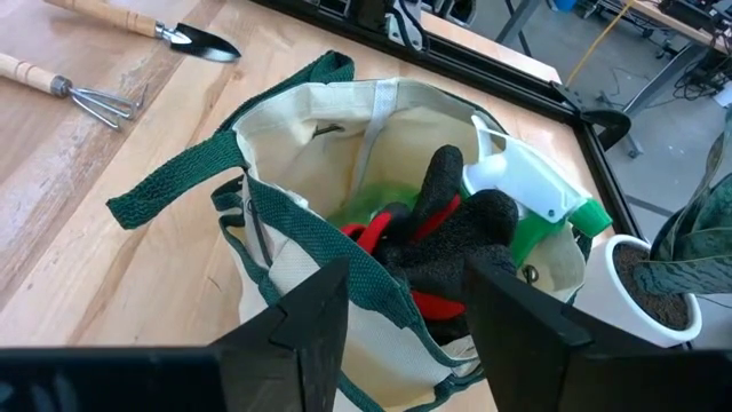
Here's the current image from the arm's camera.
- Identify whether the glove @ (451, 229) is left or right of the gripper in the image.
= right
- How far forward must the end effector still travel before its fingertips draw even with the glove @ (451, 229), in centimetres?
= 6.0
